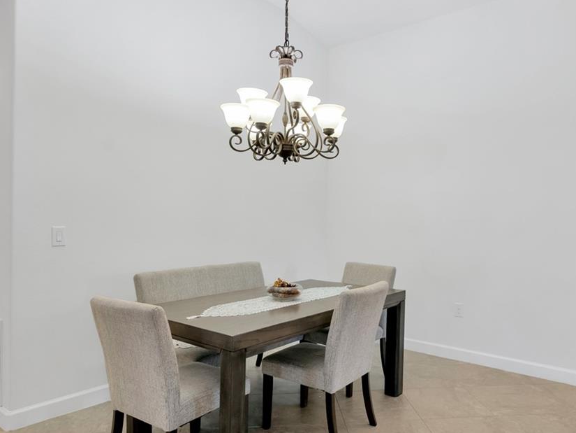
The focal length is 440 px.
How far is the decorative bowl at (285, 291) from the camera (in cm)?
267.8
